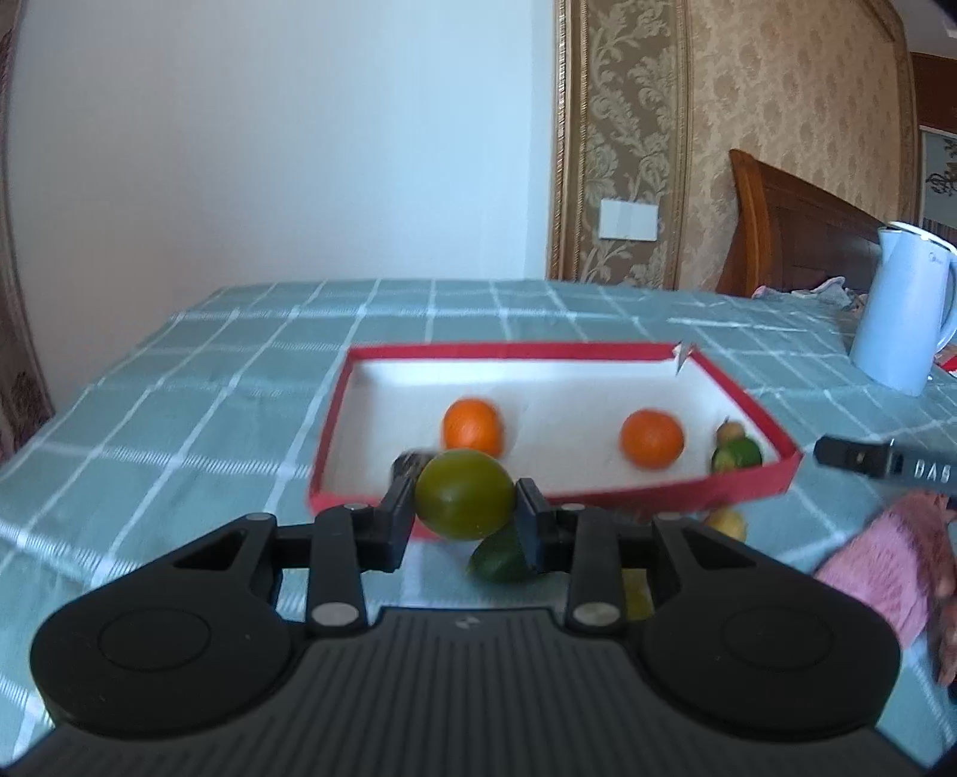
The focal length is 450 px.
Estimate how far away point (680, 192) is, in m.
0.959
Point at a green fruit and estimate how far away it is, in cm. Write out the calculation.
Pixel: (463, 489)
Edges: (465, 449), (465, 539)
Span in the image = 539 - 449 = 90 px
Real span ~ 2.9 cm
Depth = focal length * real span / span in the image = 450 * 2.9 / 90 = 14.5 cm
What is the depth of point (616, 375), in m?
0.397
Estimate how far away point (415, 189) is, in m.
0.854
